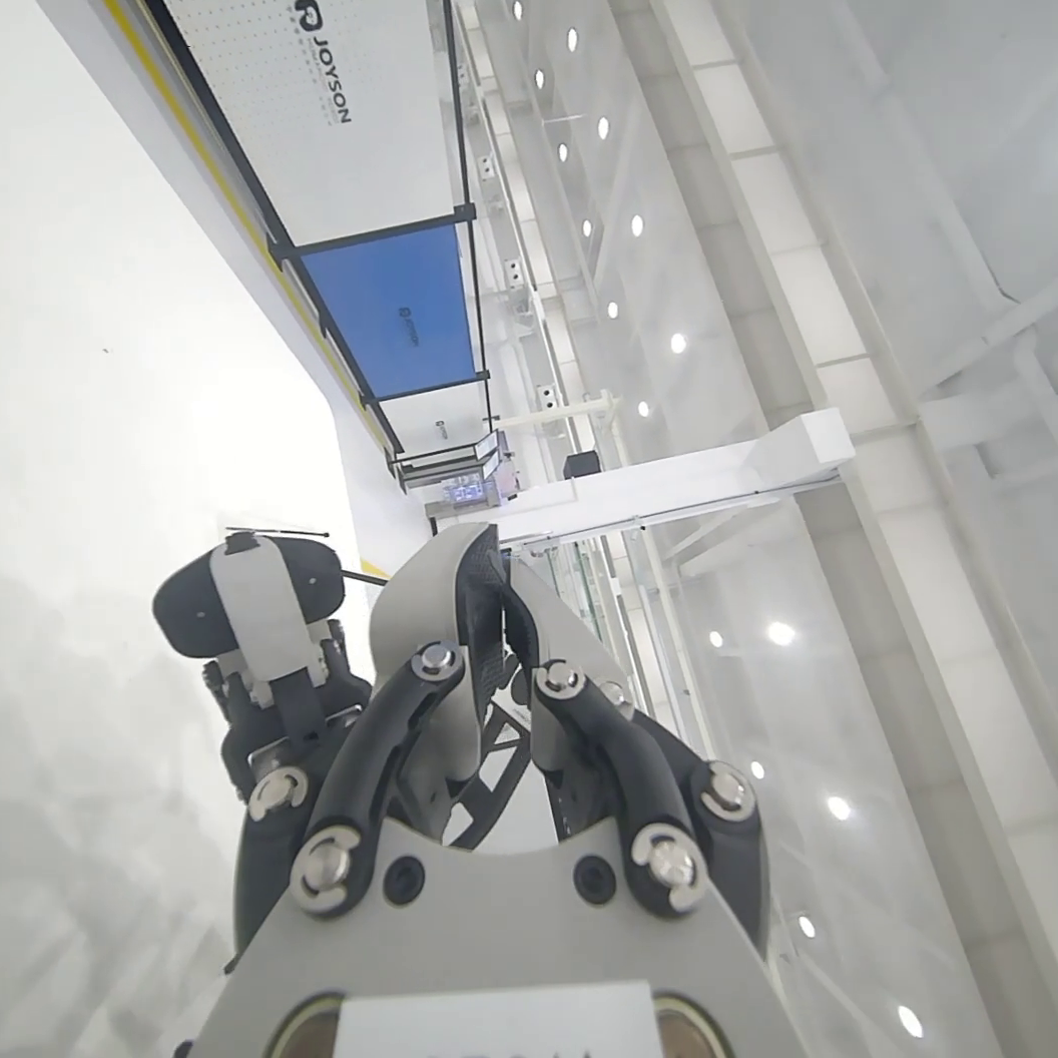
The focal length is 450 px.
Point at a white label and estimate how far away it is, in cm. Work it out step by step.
Pixel: (571, 1019)
Opposite edges: (341, 1019), (654, 1019)
Span in the image = 654 - 341 = 313 px
True span ~ 3.3 cm
Distance = focal length * true span / span in the image = 450 * 3.3 / 313 = 4.7 cm
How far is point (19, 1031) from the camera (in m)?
0.14
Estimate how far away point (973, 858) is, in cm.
258.6
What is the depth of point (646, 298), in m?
4.48
